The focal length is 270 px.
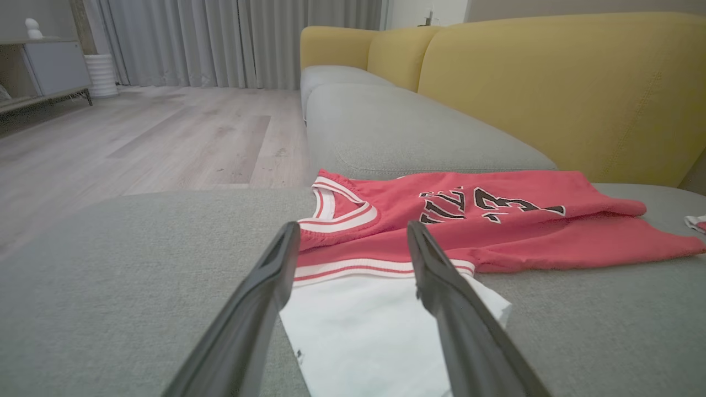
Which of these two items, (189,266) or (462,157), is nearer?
(189,266)

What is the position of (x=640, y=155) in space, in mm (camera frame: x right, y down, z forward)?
(630, -124, 562)

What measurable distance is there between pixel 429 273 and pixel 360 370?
0.328 feet

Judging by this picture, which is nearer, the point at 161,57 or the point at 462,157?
the point at 462,157

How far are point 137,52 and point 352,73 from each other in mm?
2589

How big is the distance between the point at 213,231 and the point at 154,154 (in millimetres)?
1415

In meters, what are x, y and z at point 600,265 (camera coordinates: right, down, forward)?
(0.223, 0.049, 0.235)

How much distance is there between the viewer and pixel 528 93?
771 millimetres

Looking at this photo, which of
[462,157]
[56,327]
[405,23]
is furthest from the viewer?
[405,23]

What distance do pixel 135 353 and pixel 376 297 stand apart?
152mm

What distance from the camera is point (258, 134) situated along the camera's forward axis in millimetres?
1705

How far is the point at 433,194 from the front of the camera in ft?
1.047

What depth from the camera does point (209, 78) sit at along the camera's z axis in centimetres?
303.1

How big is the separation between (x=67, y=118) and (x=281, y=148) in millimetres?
1597

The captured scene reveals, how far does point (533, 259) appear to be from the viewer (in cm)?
22.6

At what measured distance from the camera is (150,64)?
2823 millimetres

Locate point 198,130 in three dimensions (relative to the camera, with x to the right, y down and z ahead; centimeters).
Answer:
(-98.9, -51.7, 169.8)

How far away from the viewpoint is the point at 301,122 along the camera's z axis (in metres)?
2.006

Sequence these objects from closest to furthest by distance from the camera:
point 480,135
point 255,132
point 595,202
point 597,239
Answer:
point 597,239, point 595,202, point 480,135, point 255,132

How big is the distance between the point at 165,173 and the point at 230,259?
1.206 meters

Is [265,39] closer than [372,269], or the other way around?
[372,269]

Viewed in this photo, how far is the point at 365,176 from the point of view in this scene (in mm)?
533

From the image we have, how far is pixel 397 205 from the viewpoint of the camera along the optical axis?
0.957 feet
